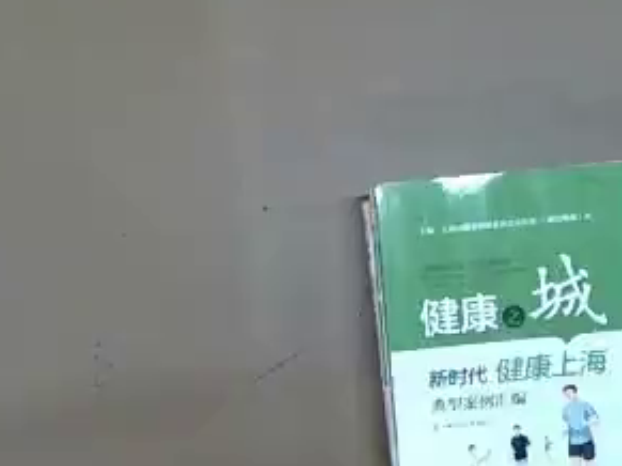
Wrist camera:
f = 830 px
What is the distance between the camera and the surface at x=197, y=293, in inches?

23.4

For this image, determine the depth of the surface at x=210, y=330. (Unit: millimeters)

593

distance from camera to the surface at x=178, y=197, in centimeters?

59.9

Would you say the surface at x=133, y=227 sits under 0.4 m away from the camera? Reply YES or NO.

NO.

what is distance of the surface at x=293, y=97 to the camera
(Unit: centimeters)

60.5

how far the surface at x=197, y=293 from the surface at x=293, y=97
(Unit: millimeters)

156

